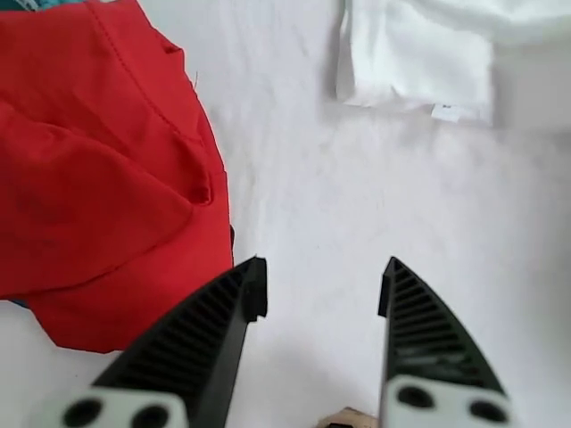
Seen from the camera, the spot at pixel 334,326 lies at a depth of 10 inches.
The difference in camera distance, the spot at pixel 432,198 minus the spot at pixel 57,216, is 2 inches.
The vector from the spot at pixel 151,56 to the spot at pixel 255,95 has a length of 3 inches.
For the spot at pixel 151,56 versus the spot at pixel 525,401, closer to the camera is the spot at pixel 151,56.
